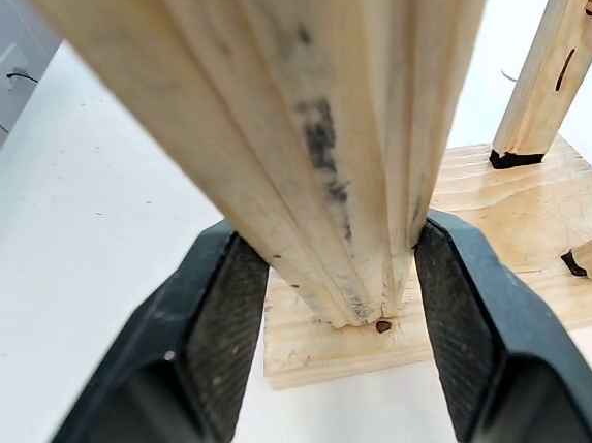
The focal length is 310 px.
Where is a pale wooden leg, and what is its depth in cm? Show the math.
Position in the image: (570, 35)
Edge pixels: (531, 49), (587, 70)
Apparent size = sqrt((587 - 531)^2 + (70 - 49)^2) = 60 px
Actual size ≈ 3.7 cm
Depth = focal length * actual size / apparent size = 310 * 3.7 / 60 = 19.1 cm
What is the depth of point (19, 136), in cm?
33.7
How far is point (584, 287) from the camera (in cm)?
16.9
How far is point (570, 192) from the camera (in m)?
0.22
